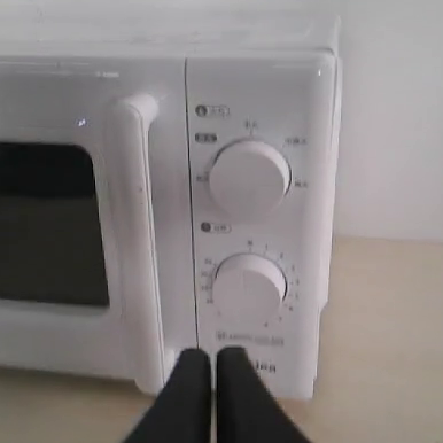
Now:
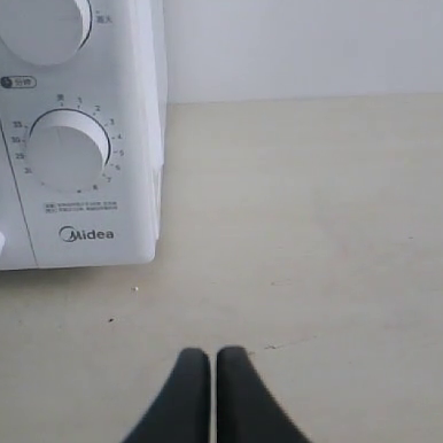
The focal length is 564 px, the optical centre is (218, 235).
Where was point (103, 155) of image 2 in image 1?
[281, 297]
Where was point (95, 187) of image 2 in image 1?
[266, 324]
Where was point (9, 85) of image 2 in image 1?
[208, 229]
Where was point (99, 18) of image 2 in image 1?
[296, 184]
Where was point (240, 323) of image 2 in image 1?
out of view
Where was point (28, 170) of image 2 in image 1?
[209, 301]
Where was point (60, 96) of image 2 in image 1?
[249, 242]
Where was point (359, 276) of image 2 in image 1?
out of view
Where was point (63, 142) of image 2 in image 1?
[247, 283]
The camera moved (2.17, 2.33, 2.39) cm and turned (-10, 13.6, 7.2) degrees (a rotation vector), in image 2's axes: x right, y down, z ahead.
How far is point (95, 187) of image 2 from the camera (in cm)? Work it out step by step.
Same point in image 1: (266, 324)
Lens distortion: small
Corrected for the turn = (266, 324) rotated by (10, -13.6, -7.2) degrees = (136, 227)
Shift in x = 136 - 95 = 41 px
Pixels from centre = 136 - 218 = -82 px
Depth = (focal length * move right - pixels from centre * move ahead) / shift = (564 * 2.17 - (-82) * 2.39) / 41 = (1223.88 - (-195.98)) / 41 = 1419.86 / 41 = 34.6 cm
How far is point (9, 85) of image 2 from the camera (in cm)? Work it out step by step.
Same point in image 1: (208, 229)
Lens distortion: small
Corrected for the turn = (208, 229) rotated by (10, -13.6, -7.2) degrees = (62, 137)
Shift in x = 62 - 9 = 53 px
Pixels from centre = 62 - 218 = -156 px
Depth = (focal length * move right - pixels from centre * move ahead) / shift = (564 * 2.17 - (-156) * 2.39) / 53 = (1223.88 - (-372.84)) / 53 = 1596.72 / 53 = 30.1 cm
